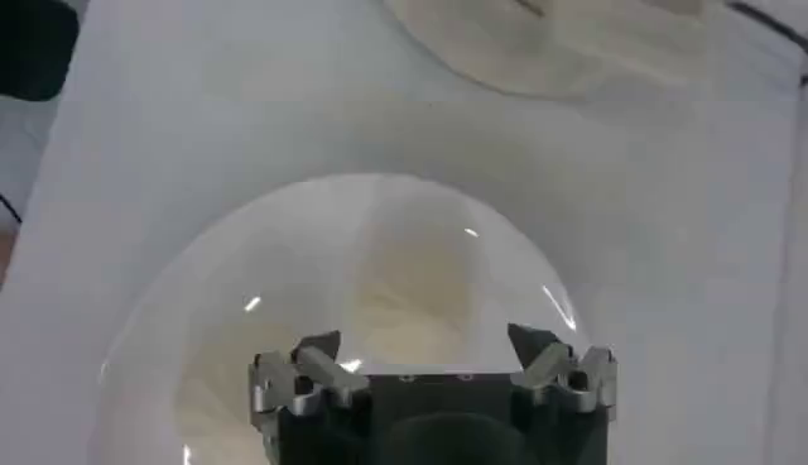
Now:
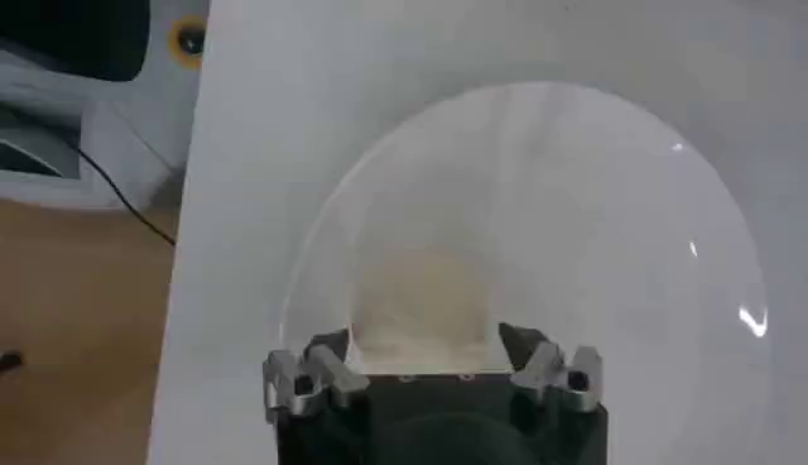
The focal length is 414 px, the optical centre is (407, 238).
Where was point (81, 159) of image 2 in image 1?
out of view
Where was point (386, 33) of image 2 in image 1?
[251, 112]
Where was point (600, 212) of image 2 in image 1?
[445, 293]
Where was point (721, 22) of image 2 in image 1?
[570, 126]
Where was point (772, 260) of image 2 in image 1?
[608, 342]
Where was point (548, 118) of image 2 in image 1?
[394, 204]
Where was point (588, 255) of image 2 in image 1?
[432, 333]
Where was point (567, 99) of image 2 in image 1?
[411, 189]
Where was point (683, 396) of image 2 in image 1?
out of view
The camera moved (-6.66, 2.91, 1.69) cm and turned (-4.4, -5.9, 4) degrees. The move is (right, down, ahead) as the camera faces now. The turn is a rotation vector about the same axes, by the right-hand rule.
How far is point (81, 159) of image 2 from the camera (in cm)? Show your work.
Match in image 1: out of view, so can't triangulate
Depth by eye ≈ 68.1 cm
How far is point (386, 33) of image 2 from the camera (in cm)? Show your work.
Match in image 1: (251, 112)
Lens distortion: small
Corrected for the turn = (251, 112) rotated by (4.4, 5.9, -4) degrees = (285, 91)
Parallax in x = 285 − 386 = -101 px
Pixels from centre = 285 − 407 = -122 px
Depth = (focal length × move right − pixels from centre × move ahead) / parallax = (414 × (-6.66) − (-122) × 1.69) / (-101) = (-2757.24 − (-206.18)) / (-101) = -2551.06 / (-101) = 25.3 cm
